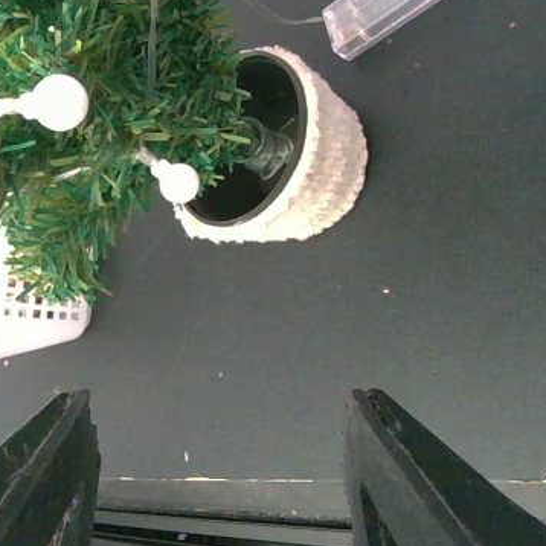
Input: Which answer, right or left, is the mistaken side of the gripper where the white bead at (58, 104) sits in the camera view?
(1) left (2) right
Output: 2
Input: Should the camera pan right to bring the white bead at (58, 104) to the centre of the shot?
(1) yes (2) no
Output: 2
